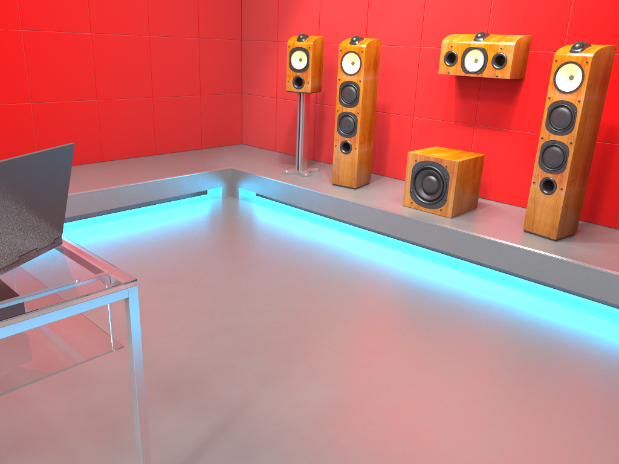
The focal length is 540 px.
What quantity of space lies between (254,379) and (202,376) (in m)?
0.20

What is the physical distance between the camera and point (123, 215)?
3913mm

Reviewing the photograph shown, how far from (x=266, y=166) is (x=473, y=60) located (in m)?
1.86

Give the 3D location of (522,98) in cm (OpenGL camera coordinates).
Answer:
(138, 86, -347)

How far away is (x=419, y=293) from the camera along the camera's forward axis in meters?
2.86

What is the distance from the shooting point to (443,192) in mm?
3305

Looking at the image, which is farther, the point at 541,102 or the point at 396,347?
the point at 541,102

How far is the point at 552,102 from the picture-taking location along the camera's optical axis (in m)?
2.86

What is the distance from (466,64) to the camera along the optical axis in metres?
3.44

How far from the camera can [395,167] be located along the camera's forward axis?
425cm

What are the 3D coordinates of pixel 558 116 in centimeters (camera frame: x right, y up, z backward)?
(132, 61, -284)

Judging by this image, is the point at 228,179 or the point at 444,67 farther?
the point at 228,179

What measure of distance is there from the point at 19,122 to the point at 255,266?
2.20m

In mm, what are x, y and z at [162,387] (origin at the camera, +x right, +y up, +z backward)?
(-547, -581, -2001)

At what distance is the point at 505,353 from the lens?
91.4 inches

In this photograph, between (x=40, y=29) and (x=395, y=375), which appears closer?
(x=395, y=375)

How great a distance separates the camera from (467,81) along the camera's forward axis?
3.70 meters

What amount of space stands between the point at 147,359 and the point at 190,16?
3502 mm

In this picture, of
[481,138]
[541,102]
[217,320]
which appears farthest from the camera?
[481,138]

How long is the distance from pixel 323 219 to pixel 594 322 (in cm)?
197

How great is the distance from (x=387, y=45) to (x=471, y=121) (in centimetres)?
90

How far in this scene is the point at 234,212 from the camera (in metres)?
4.09

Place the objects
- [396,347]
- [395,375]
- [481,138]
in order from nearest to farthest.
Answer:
[395,375] < [396,347] < [481,138]
